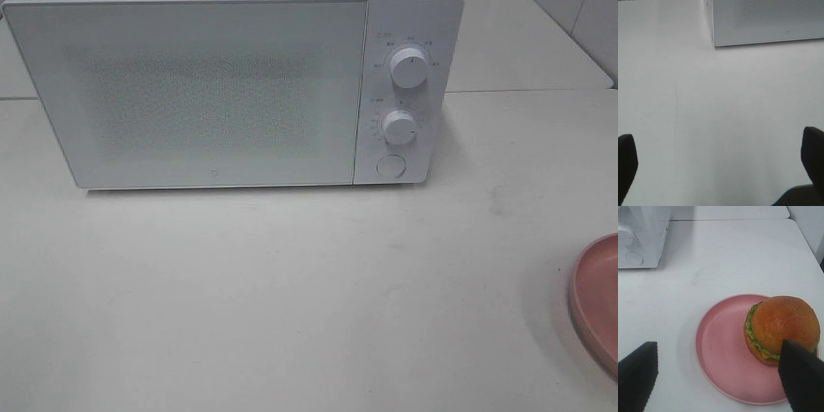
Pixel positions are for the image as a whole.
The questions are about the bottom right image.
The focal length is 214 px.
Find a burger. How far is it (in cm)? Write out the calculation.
Pixel: (781, 322)
Opposite edges: (746, 341), (816, 315)
Size in pixels = √((816 − 746)² + (341 − 315)²) = 75 px
Physical size ≈ 11.7 cm
Distance from the camera = focal length × physical size ÷ size in pixels = 214 × 11.7 ÷ 75 = 33.4 cm
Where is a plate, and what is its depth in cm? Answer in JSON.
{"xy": [723, 356], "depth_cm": 37.6}
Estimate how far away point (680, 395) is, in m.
0.34
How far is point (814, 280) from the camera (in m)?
0.51
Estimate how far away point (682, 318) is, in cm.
43.5
